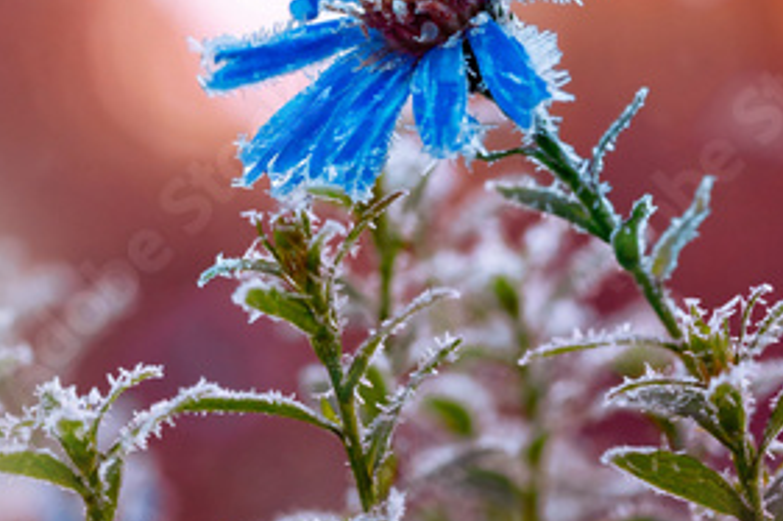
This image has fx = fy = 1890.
**Question:** In the real world, how wide is the flower petal near (274, 54) (metres)? Tell me briefly.
**Answer:** The flower petal near (274, 54) measures 0.003 m across.

**Question:** Find the distance between the flower petal near (274, 54) and the camera. (in metres) Answer in a sentence.
**Answer:** Looking through the camera, the flower petal near (274, 54) is about 0.146 m away.

**Question:** Distance of the flower petal near (274, 54) relative to the green leaf near (254, 405) (metres)? Answer in a sentence.
**Answer:** Measured in 3D, the distance from the green leaf near (254, 405) to the flower petal near (274, 54) is 0.030 m.

